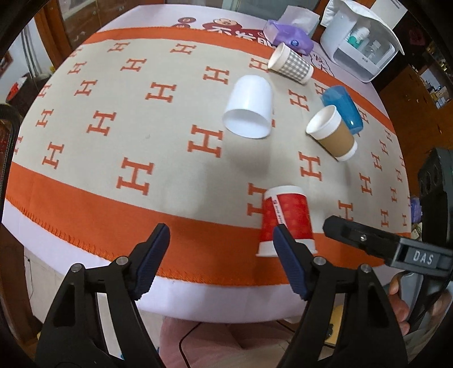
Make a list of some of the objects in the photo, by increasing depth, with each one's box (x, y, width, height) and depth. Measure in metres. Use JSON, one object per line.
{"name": "red paper cup", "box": [257, 185, 60, 72], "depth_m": 0.181}
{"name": "white plastic cup", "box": [223, 75, 50, 64], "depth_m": 0.214}
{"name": "brown paper cup", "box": [306, 105, 51, 56], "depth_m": 0.232}
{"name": "checkered paper cup", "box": [268, 43, 46, 41], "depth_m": 0.283}
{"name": "blue plastic cup", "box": [321, 85, 42, 50], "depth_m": 0.285}

